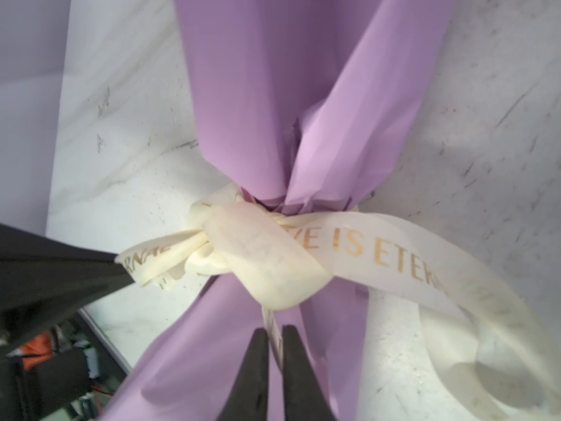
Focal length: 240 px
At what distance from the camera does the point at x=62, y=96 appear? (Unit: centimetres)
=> Close to 40.8 cm.
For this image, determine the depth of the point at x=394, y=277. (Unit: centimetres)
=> 8.9 cm.
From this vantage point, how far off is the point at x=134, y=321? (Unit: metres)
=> Somewhere near 0.290 m.
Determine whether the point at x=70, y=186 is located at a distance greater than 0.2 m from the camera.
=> yes
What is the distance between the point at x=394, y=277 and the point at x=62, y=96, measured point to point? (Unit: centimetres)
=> About 58.2 cm, straight-line.
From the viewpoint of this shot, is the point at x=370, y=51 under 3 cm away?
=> no
